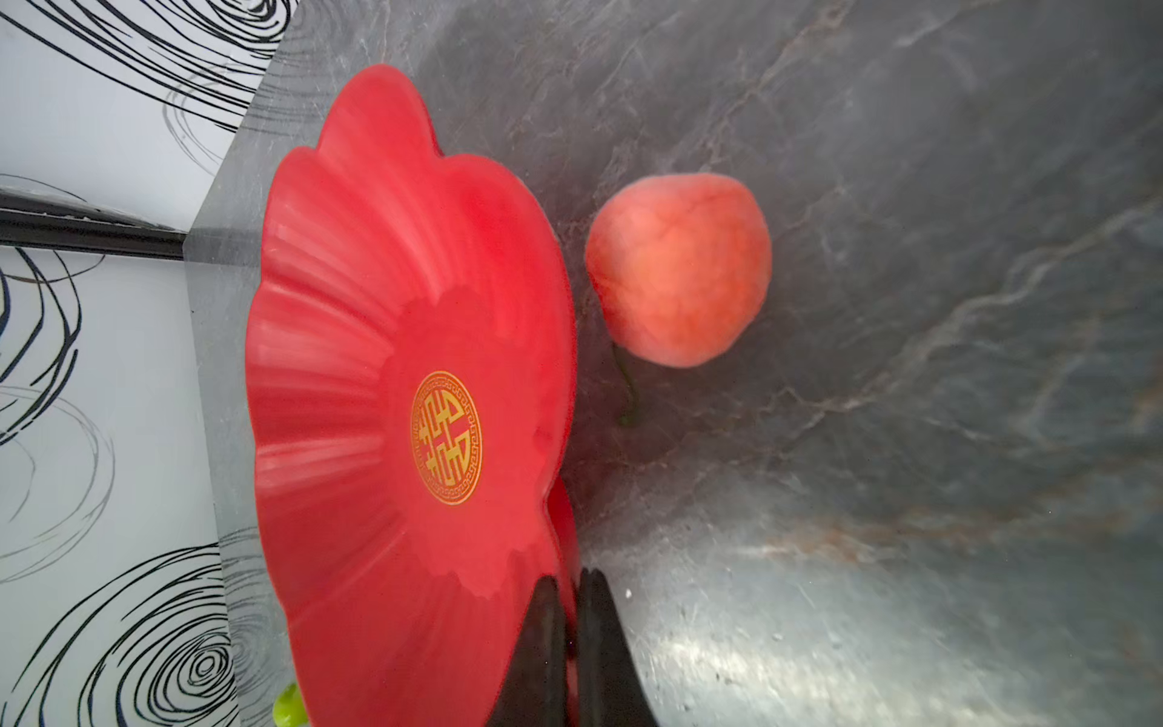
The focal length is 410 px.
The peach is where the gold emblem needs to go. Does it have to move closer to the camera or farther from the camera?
Closer.
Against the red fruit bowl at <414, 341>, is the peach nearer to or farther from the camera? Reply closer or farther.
Closer.
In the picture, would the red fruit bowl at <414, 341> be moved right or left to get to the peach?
Right.
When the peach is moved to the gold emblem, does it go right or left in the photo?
Left.
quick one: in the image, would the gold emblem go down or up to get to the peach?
Up.
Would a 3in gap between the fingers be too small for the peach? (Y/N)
N.
